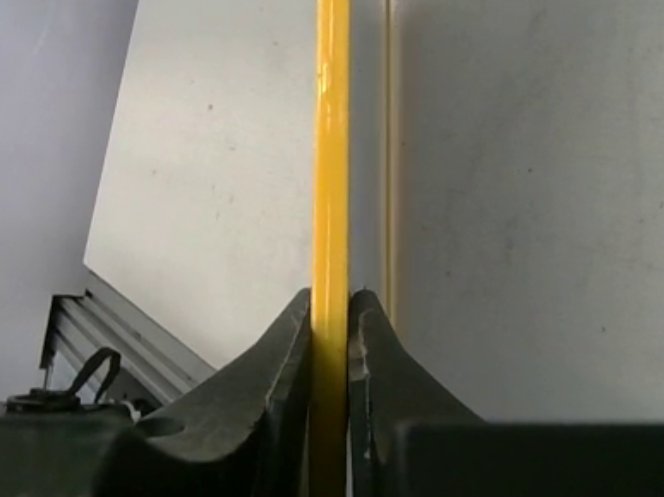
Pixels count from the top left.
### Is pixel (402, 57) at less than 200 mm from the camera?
no

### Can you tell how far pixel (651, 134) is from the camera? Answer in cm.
28.0 cm or so.

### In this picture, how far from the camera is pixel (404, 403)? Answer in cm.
Somewhere near 8.7 cm.

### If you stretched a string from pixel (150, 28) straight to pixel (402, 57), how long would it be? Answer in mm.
Just about 449 mm.

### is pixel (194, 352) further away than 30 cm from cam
yes

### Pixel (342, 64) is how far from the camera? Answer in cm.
About 12.5 cm from the camera.

